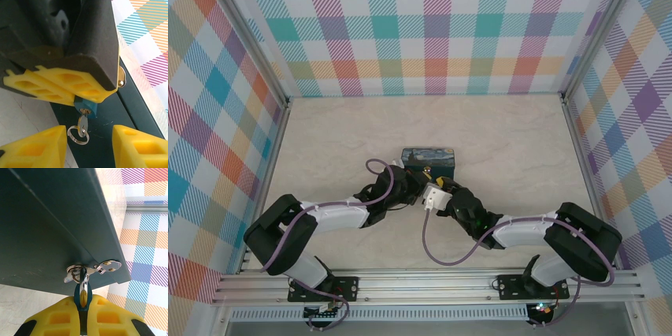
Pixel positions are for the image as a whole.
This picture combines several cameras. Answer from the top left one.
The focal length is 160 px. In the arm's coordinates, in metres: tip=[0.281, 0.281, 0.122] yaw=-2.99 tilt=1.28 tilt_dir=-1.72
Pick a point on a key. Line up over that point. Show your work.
Key: at (82, 122)
Going straight down, the gripper lands at: (13, 161)
Error right in the image: about 0.004 m
Error up in the image: about 0.011 m
Image right, in the arm's axes = (cos(yaw), sin(yaw)) = (cos(-2.99), sin(-2.99)) = (-0.989, -0.151)
Image up, in the arm's axes = (-sin(yaw), cos(yaw)) = (0.151, -0.989)
Move = error right * image right + error up * image up = 0.004 * (-0.989, -0.151) + 0.011 * (0.151, -0.989) = (-0.002, -0.011) m
Target = tip + move = (0.281, 0.281) + (-0.002, -0.011) = (0.279, 0.270) m
Distance to move = sqrt((-0.002)^2 + (-0.011)^2) = 0.011 m
Lined up before moving (within 0.02 m)? 0.011 < 0.02, so yes
